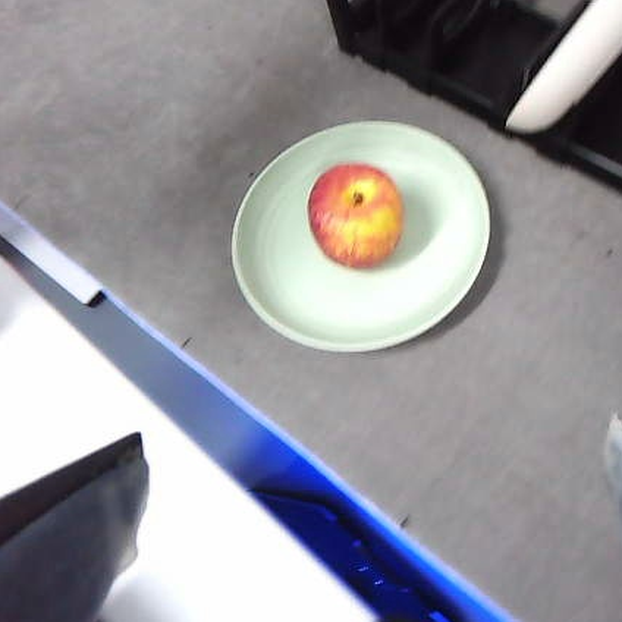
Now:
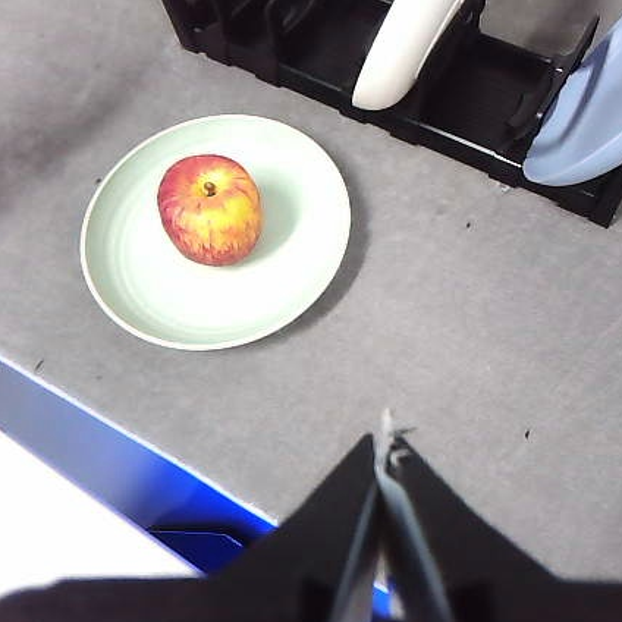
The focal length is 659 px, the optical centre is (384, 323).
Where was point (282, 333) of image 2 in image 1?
[410, 343]
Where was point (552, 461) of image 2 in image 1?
out of view
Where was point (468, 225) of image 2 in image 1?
[609, 252]
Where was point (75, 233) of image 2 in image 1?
[227, 223]
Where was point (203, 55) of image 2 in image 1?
[359, 58]
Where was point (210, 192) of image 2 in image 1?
[358, 202]
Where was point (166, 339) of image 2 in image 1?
[301, 334]
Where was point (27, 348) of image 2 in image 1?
[176, 326]
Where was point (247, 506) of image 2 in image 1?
[360, 499]
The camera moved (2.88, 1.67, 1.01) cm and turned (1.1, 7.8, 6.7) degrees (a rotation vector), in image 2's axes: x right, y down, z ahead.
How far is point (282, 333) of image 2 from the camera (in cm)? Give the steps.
In image 1: (410, 343)
Lens distortion: small
Without the rotation = (410, 343) rotated by (-1.1, -7.8, -6.7) degrees = (323, 358)
Shift in x = 323 - 282 = 41 px
Pixels from centre = 323 - 384 = -61 px
Depth = (focal length · move right - pixels from centre · move ahead) / shift = (659 · 2.88 - (-61) · 1.01) / 41 = (1897.92 - (-61.61)) / 41 = 1959.53 / 41 = 47.8 cm
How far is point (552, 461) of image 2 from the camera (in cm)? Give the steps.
In image 1: out of view, so can't triangulate
Depth by eye ≈ 43.2 cm
